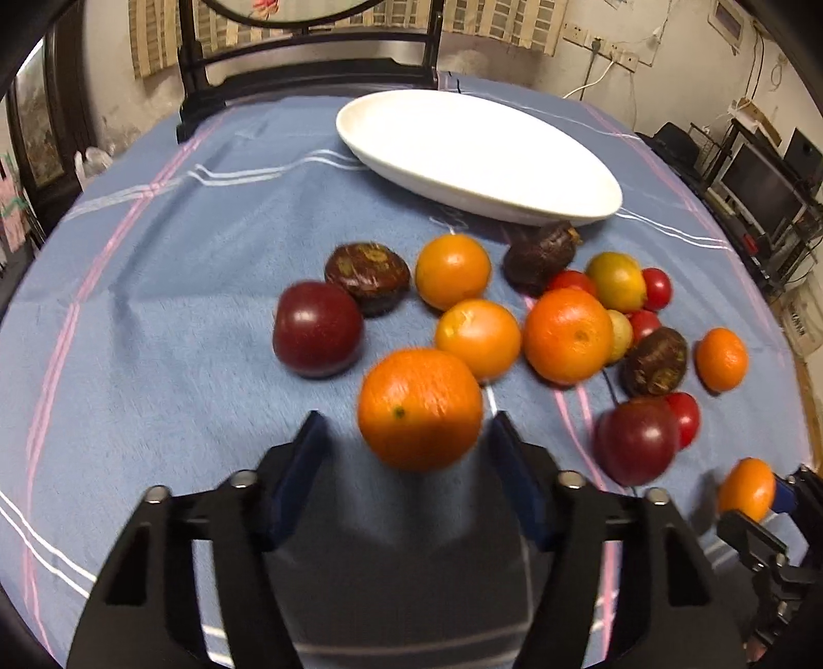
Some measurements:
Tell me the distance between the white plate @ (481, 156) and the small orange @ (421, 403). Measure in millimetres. I get 252 mm.
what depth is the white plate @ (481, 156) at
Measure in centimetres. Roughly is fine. The white plate @ (481, 156) sits about 25 cm away.
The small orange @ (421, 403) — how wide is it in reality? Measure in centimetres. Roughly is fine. About 4 cm.
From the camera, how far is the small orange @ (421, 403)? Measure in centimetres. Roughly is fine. Maybe 9 cm.
